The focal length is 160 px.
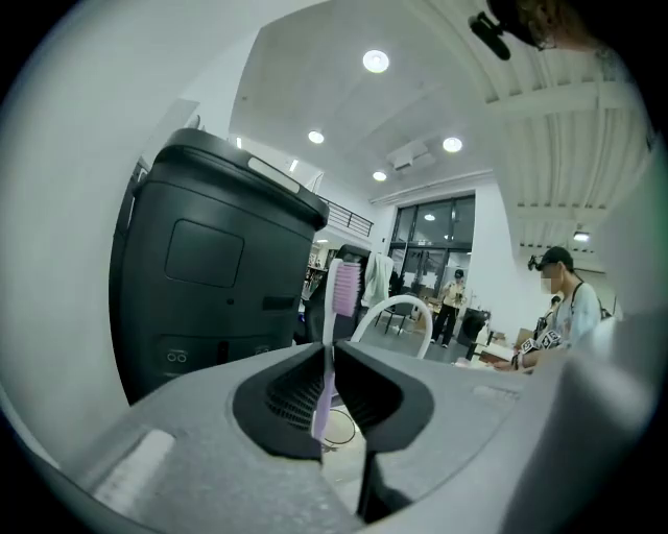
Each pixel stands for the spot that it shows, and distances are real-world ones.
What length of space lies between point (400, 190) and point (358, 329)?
7.17m

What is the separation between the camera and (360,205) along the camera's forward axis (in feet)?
23.39

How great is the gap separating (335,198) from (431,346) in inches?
242.43

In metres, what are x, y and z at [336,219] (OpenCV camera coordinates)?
(0.277, -1.956, 6.588)

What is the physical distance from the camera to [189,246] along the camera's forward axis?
260 mm

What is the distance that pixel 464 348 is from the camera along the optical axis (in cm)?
268.3

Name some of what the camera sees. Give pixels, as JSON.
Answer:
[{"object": "purple toothbrush", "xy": [328, 325]}]

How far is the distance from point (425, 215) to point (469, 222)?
73.81 inches

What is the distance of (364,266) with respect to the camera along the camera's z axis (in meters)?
0.81

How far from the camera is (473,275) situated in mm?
3523

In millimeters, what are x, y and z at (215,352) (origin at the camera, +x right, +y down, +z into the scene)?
(-291, 222, 317)

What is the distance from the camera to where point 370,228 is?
7.55 m

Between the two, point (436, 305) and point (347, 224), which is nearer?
point (436, 305)

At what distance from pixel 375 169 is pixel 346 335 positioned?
21.188ft

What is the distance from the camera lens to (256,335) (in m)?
0.40

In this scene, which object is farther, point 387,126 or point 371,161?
point 371,161

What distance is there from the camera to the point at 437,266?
4.96m

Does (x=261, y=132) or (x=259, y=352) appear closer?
(x=259, y=352)
